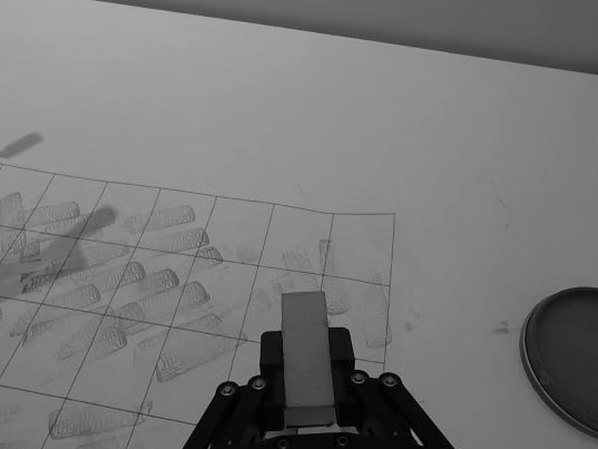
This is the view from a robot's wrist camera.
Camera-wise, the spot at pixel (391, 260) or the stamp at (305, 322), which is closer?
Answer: The nearer one is the stamp at (305, 322).
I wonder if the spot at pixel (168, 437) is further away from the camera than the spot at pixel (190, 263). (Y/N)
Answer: N.
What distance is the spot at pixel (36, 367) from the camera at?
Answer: Around 18.8 centimeters.
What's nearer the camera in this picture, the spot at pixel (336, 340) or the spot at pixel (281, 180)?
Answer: the spot at pixel (336, 340)
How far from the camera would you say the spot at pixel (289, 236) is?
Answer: Around 22.6 centimeters.
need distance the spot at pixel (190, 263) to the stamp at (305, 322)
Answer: Just about 7.9 centimeters.
